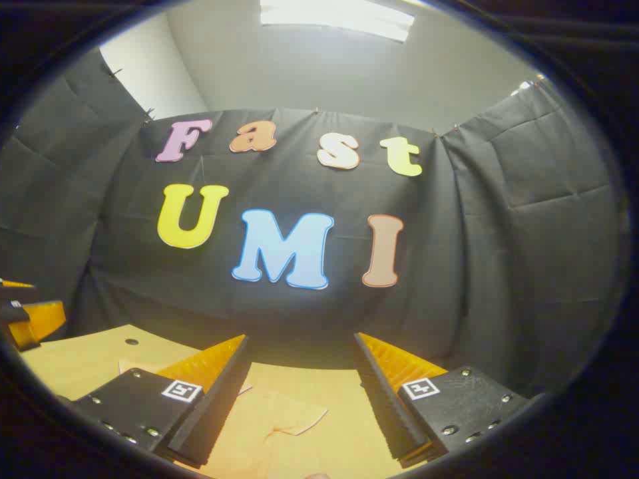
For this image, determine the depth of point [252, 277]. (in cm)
about 72.5cm
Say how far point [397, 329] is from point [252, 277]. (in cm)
about 60.5cm
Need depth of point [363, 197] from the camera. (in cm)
about 88.7cm
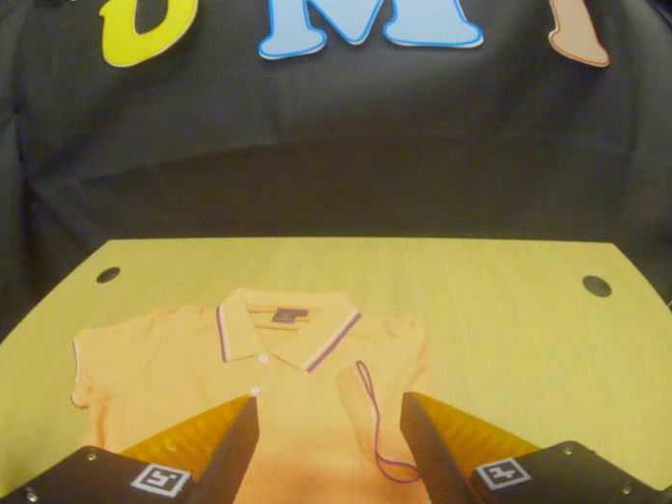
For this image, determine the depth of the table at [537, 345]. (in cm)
about 27.9cm
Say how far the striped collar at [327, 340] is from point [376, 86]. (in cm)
about 40.6cm
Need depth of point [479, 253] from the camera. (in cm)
about 45.5cm
